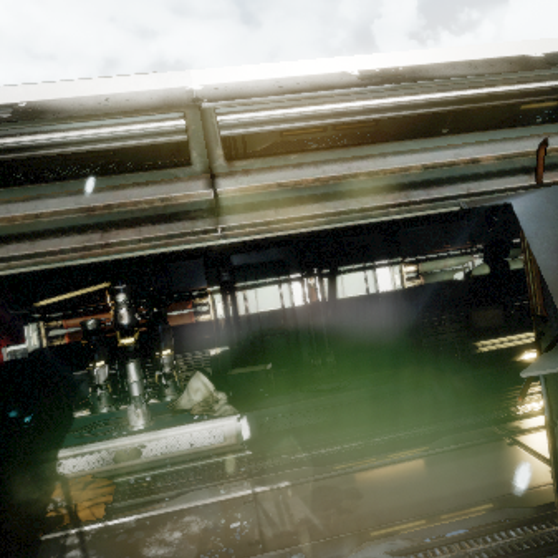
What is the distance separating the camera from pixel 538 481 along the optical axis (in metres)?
6.11

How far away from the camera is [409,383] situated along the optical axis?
9.26 m

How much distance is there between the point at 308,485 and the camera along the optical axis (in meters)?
6.96

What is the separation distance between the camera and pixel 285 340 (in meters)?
10.8

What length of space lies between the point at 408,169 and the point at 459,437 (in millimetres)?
5796

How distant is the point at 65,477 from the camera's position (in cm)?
832

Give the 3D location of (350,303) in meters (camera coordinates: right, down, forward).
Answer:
(1.49, 0.49, 10.98)

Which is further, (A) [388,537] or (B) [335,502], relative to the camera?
(B) [335,502]

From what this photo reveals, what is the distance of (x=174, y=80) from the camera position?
5216 mm

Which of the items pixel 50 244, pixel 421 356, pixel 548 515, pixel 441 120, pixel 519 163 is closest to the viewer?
pixel 50 244

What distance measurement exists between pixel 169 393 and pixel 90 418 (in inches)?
84.2

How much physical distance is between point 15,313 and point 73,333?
1.15 m

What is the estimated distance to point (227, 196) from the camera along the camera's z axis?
8.96ft

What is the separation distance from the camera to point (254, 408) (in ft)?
30.0

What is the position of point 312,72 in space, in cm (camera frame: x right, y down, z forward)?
(35, -216, 538)

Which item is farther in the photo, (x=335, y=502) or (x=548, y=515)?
(x=335, y=502)

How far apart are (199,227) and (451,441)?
6.20 meters

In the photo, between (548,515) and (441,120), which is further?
(441,120)

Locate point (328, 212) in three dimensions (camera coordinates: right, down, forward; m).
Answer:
(0.25, -0.34, 2.63)

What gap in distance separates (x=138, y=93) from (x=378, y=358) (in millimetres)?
7796

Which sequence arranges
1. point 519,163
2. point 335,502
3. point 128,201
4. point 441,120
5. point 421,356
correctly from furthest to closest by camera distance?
1. point 421,356
2. point 441,120
3. point 335,502
4. point 519,163
5. point 128,201

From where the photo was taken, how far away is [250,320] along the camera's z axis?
10738 mm

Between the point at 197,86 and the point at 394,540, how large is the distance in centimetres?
498
